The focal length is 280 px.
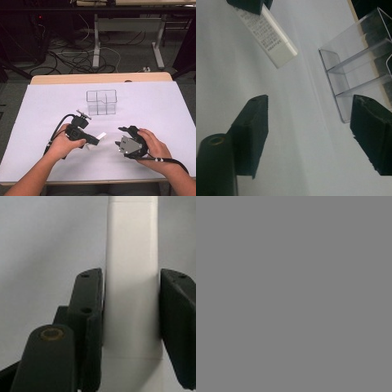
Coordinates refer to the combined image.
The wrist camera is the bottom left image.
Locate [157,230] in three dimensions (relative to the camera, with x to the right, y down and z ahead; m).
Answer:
(0.022, -0.024, 0.103)

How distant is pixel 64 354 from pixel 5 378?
1.7 centimetres

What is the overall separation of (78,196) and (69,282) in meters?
0.054

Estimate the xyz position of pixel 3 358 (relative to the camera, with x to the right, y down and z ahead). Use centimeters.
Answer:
(-4.7, 3.2, 13.9)

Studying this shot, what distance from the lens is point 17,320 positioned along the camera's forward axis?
0.144m

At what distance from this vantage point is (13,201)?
0.152 meters

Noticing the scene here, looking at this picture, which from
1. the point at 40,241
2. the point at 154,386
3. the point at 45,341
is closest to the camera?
the point at 45,341

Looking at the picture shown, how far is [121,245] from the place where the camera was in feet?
0.334

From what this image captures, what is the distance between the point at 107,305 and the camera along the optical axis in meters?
0.100

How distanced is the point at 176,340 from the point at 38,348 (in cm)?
4.4

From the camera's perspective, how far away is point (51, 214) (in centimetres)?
15.9

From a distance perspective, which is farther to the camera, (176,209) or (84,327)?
(176,209)

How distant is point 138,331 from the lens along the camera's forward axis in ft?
0.316

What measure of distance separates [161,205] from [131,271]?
0.111 metres

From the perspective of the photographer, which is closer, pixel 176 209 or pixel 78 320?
pixel 78 320

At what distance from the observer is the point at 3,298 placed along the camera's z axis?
0.143 meters

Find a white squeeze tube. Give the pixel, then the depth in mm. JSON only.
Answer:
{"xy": [131, 263], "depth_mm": 100}

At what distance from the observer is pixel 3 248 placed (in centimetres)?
14.7
